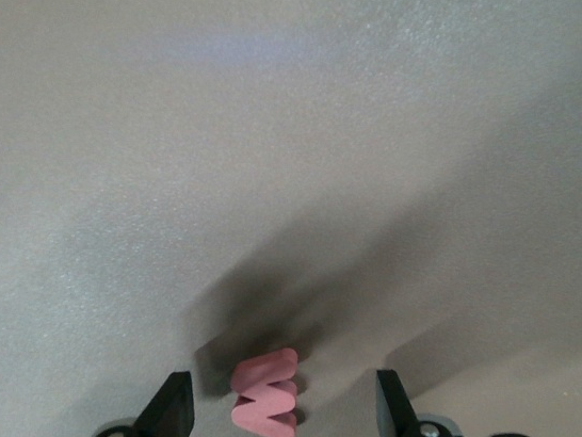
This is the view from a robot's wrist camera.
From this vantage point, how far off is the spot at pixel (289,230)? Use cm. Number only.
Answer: 14.4
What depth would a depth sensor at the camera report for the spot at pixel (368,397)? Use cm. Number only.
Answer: 15.5
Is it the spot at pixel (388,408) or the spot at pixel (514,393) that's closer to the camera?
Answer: spot at pixel (388,408)
